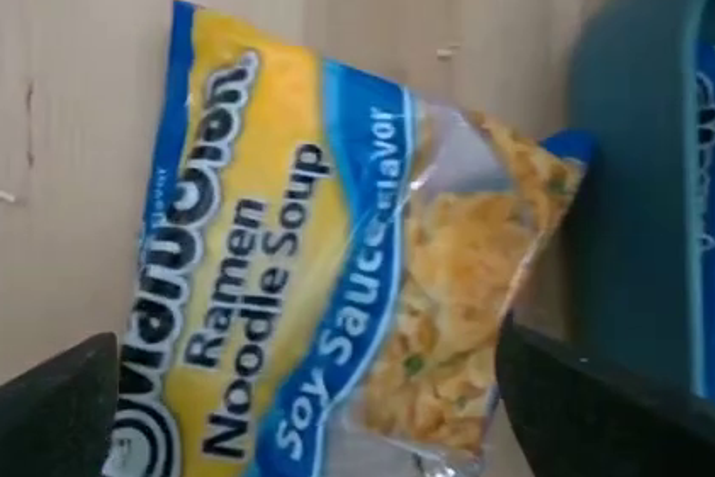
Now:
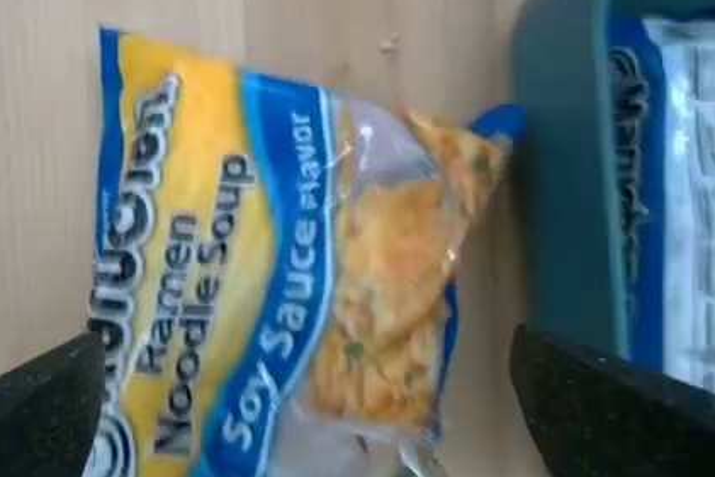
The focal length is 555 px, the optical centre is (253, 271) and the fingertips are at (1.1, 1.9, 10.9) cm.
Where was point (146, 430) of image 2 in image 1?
[194, 427]
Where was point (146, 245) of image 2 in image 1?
[208, 227]
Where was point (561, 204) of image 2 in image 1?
[624, 228]
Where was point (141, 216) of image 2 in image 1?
[207, 195]
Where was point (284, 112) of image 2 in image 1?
[364, 105]
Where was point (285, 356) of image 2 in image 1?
[341, 362]
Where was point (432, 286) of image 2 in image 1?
[498, 304]
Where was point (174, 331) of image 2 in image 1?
[232, 321]
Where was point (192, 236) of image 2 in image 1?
[258, 223]
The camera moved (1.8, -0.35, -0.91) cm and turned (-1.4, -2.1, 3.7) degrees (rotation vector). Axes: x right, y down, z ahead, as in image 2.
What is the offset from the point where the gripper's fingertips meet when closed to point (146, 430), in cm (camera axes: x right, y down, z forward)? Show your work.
Same point in image 1: (194, 427)
Lens distortion: small
With the camera's turn undone = (194, 427) rotated by (1.4, 2.1, -3.7) degrees = (224, 415)
Shift in x = 224 - 146 = 78 px
Pixels from centre = 224 - 253 = -29 px
Depth = (focal length * move right - pixels from centre * move ahead) / shift = (555 * 1.8 - (-29) * (-0.91)) / 78 = (999 - 26.39) / 78 = 972.61 / 78 = 12.5 cm
Right of the camera = (x - centre x) * depth / focal length = (146 - 253) * 12.5 / 555 = -2.4 cm
Down from the camera = (y - centre y) * depth / focal length = (430 - 271) * 12.5 / 555 = 3.6 cm
Offset = (right, down, depth) - fingertips = (-2.4, 3.6, 12.5) - (1.1, 1.9, 10.9) = (-3.5, 1.7, 1.6) cm
Would the fingertips close on that exact spot? no
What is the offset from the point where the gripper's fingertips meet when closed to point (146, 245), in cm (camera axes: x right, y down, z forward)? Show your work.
Same point in image 1: (208, 227)
Lens distortion: small
With the camera's turn undone = (208, 227) rotated by (1.4, 2.1, -3.7) degrees = (225, 216)
Shift in x = 225 - 146 = 79 px
Pixels from centre = 225 - 253 = -28 px
Depth = (focal length * move right - pixels from centre * move ahead) / shift = (555 * 1.8 - (-28) * (-0.91)) / 79 = (999 - 25.48) / 79 = 973.52 / 79 = 12.3 cm
Right of the camera = (x - centre x) * depth / focal length = (146 - 253) * 12.3 / 555 = -2.4 cm
Down from the camera = (y - centre y) * depth / focal length = (245 - 271) * 12.3 / 555 = -0.6 cm
Offset = (right, down, depth) - fingertips = (-2.4, -0.6, 12.3) - (1.1, 1.9, 10.9) = (-3.5, -2.5, 1.4) cm
Would the fingertips close on that exact spot? no
